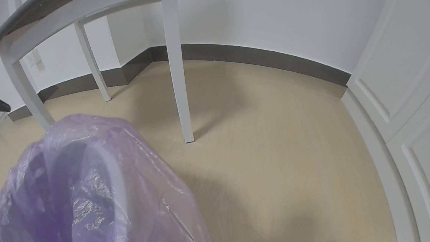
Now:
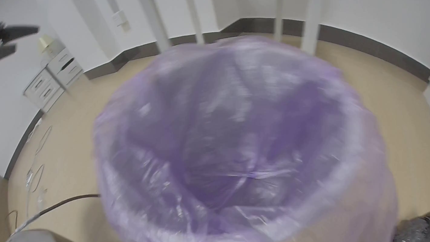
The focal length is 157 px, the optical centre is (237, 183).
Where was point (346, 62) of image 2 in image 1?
[254, 82]
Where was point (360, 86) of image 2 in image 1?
[265, 108]
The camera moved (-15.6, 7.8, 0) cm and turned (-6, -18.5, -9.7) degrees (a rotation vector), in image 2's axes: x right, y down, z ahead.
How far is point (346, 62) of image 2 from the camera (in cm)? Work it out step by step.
In image 1: (254, 82)
Lens distortion: too large to triangulate
Depth by eye ≈ 51.4 cm
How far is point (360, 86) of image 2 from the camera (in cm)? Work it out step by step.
In image 1: (265, 108)
Lens distortion: too large to triangulate
Depth by eye ≈ 44.1 cm
